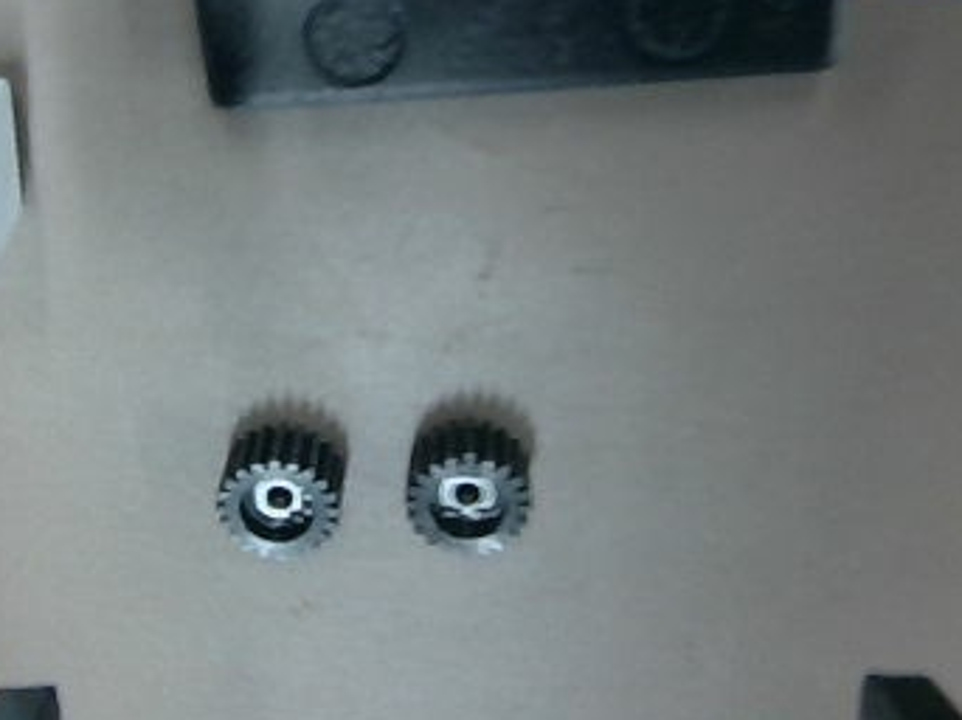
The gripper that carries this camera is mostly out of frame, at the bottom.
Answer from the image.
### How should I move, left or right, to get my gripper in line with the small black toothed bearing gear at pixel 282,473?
The small black toothed bearing gear at pixel 282,473? left.

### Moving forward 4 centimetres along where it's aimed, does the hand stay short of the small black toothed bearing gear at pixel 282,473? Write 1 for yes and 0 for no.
1

